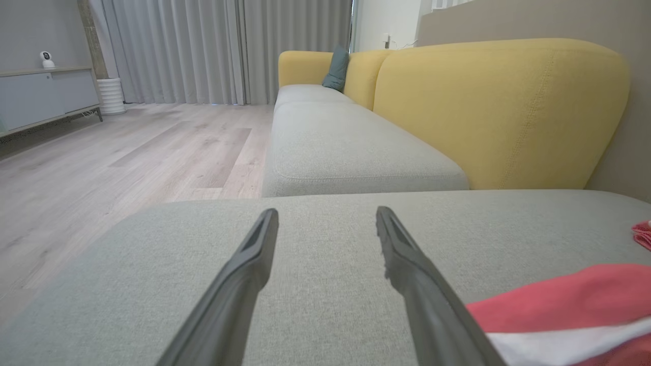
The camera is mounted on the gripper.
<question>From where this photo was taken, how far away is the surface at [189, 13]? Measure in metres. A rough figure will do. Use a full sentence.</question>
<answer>The distance from the camera to the surface at [189, 13] is 2.9 m.</answer>
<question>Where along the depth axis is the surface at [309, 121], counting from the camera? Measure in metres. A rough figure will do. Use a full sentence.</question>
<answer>Measured from the camera, the surface at [309, 121] is 1.0 m away.</answer>
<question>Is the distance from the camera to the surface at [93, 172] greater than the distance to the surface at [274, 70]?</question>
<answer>no</answer>
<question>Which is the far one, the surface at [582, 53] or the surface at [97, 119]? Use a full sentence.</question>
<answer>Of the surface at [582, 53] and the surface at [97, 119], the more distant from the viewpoint is the surface at [97, 119].</answer>
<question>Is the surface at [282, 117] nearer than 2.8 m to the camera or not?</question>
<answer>yes</answer>
